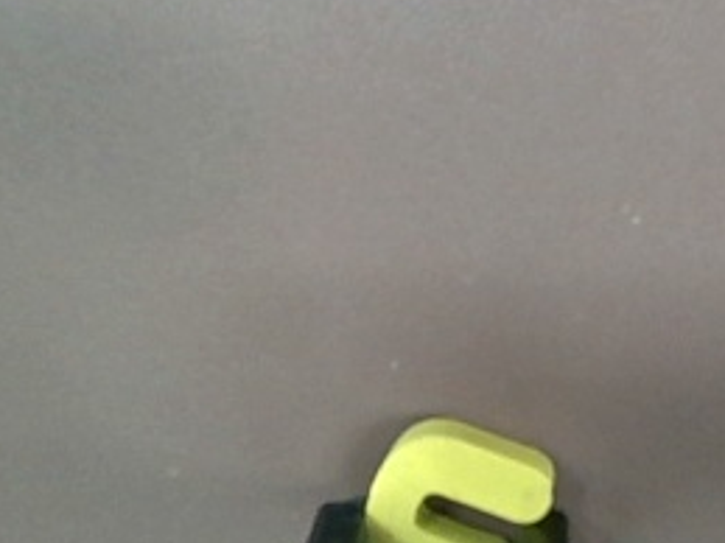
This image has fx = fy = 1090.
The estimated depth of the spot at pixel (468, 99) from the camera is 15.3 cm.
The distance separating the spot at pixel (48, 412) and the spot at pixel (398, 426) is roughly 5.4 cm.
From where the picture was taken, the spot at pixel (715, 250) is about 14.9 cm away.
